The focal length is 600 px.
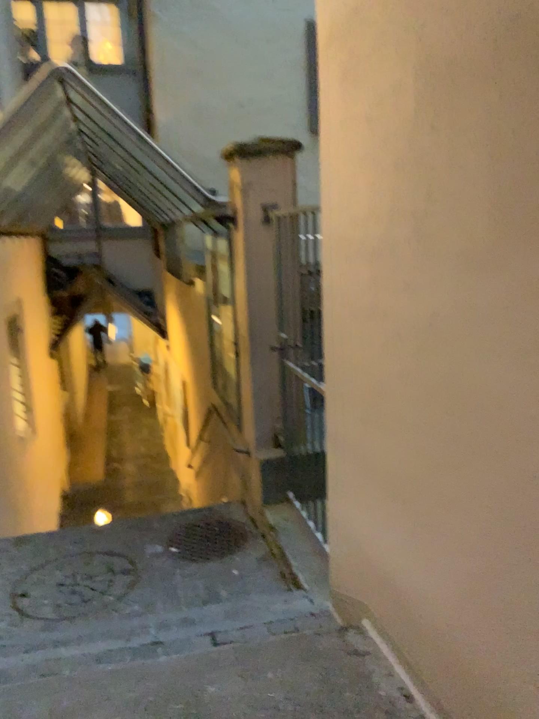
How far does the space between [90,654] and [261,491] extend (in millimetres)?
1626

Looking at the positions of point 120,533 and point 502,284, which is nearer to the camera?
point 502,284

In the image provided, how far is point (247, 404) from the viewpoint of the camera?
3.69m

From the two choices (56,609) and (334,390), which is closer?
(334,390)

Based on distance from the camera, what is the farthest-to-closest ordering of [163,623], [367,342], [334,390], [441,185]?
[163,623] → [334,390] → [367,342] → [441,185]

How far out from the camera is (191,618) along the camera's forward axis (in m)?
2.58

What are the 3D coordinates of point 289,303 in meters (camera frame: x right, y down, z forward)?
(0.12, -0.28, 3.47)

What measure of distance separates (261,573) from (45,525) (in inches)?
65.5

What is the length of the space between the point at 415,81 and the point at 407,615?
4.73 ft

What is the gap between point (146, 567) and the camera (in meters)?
3.44

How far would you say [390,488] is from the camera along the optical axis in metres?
1.80

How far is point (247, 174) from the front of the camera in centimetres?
352

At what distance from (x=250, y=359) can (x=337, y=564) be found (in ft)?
5.18

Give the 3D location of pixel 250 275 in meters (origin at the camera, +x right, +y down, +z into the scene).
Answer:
(-0.11, -0.46, 3.60)

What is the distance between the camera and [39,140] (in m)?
3.75

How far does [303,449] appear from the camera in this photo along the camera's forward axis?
3322 millimetres

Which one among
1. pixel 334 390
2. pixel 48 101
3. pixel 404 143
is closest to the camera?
pixel 404 143

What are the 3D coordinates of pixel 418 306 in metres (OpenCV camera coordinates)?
(0.38, -0.12, 1.52)

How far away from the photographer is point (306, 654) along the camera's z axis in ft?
6.19

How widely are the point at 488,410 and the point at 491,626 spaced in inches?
19.2

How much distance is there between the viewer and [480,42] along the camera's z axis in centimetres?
117

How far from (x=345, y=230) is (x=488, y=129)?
79 centimetres
